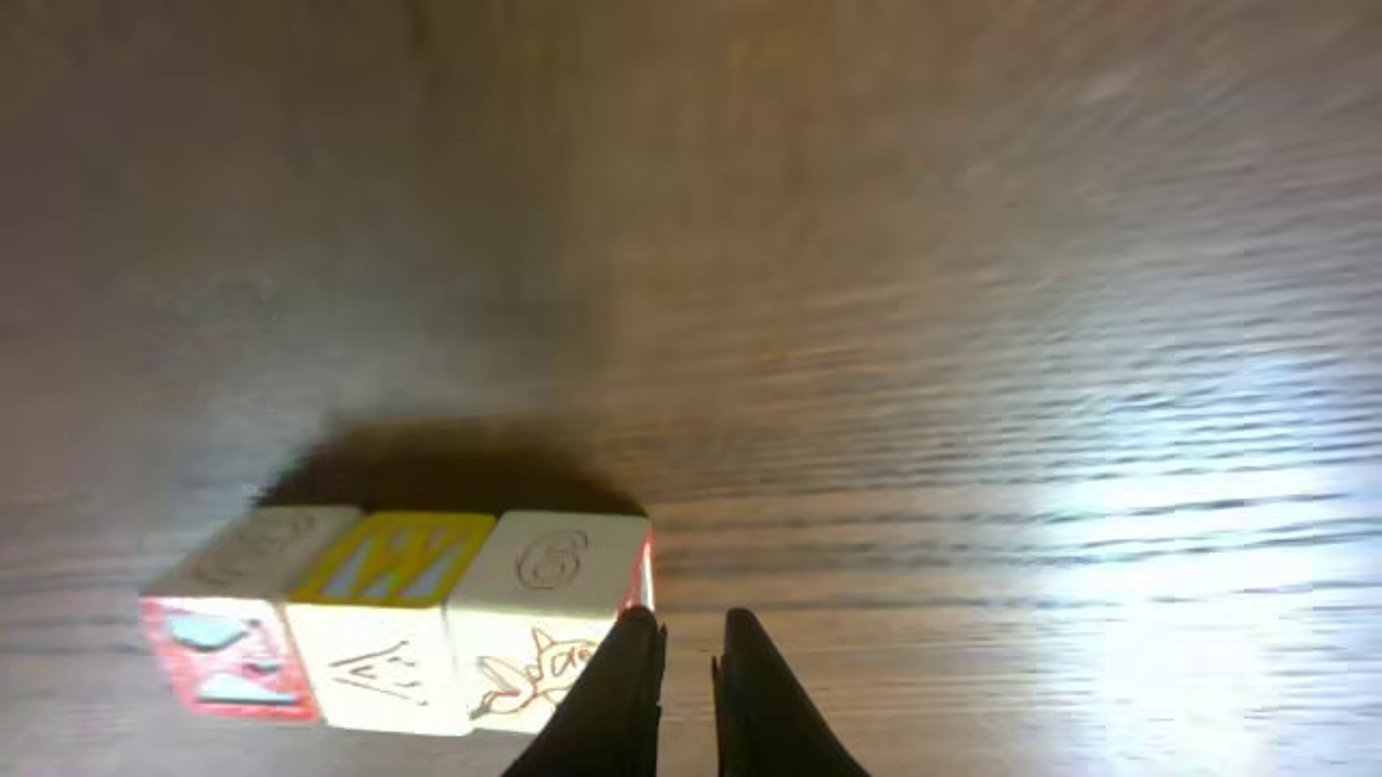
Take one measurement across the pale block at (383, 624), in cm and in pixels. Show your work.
True size: about 4.2 cm
Edges: (371, 728), (397, 511)
Size in pixels = sqrt((397 - 371)^2 + (728 - 511)^2) = 219 px
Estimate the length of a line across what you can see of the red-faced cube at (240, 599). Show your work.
True size: about 4.0 cm
Edges: (216, 713), (260, 510)
Size in pixels = sqrt((260 - 216)^2 + (713 - 510)^2) = 208 px
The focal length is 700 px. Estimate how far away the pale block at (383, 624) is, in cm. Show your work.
Depth = focal length * true size / size in pixels = 700 * 4.2 / 219 = 13.4 cm
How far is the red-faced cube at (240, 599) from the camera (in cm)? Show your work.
Depth = focal length * true size / size in pixels = 700 * 4.0 / 208 = 13.5 cm
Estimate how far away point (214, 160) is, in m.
0.126
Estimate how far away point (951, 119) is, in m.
0.107
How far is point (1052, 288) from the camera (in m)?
0.114
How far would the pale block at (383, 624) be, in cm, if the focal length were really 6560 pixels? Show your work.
Depth = focal length * true size / size in pixels = 6560 * 4.2 / 219 = 125.8 cm
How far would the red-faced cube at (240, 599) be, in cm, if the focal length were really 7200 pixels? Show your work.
Depth = focal length * true size / size in pixels = 7200 * 4.0 / 208 = 138.5 cm
